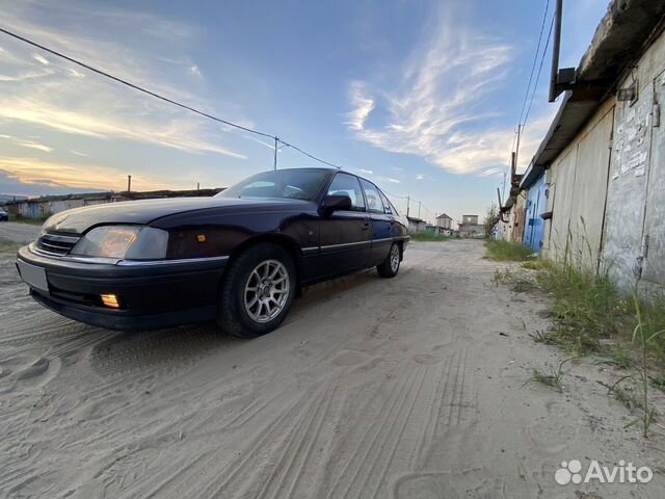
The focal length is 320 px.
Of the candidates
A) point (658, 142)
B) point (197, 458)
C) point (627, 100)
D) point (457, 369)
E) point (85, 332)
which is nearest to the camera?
point (197, 458)

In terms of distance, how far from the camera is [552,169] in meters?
8.45

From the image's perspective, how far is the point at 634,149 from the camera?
3482 mm

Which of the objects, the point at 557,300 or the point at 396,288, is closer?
the point at 557,300

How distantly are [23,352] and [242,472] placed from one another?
1.88m

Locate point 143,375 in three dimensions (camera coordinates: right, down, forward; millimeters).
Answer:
(-1133, 759, 1903)

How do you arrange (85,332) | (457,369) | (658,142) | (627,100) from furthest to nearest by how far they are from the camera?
(627,100) → (658,142) → (85,332) → (457,369)

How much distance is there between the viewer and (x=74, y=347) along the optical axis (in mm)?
2182

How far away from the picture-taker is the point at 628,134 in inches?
145

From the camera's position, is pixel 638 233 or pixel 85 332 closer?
pixel 85 332

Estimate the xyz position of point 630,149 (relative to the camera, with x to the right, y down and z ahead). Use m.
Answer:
(3.38, -1.14, 3.60)

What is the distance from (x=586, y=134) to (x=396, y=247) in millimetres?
3924

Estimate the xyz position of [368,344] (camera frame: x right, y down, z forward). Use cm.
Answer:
(27, 72, 240)

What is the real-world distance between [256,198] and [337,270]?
1.16 meters

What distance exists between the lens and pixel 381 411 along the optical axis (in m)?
1.61

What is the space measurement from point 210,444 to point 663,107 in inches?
176

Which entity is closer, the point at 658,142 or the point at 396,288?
the point at 658,142

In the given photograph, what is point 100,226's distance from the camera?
6.73ft

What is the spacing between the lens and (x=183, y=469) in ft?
4.11

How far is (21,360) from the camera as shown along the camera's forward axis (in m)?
1.98

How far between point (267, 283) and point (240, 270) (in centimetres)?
34

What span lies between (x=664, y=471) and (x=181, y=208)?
8.96 feet

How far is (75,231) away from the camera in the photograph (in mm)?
2115
